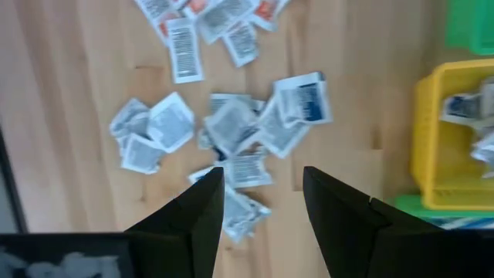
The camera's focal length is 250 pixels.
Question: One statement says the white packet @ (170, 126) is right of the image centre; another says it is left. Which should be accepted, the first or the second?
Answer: the second

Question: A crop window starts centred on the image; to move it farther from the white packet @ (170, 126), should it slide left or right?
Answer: right

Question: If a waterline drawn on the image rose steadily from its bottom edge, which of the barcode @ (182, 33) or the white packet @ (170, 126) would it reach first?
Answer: the white packet

